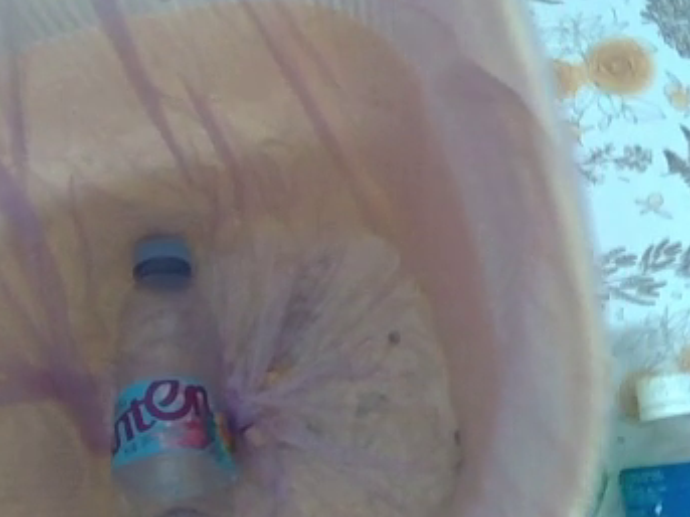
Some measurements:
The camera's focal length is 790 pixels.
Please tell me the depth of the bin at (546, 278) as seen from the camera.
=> ~15.5 cm
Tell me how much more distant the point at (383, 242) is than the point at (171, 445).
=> ~7.7 cm
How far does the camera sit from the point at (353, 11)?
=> ~25.7 cm
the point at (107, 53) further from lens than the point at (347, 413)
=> no
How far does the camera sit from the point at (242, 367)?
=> ~43.9 cm
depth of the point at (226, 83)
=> ~32.3 cm
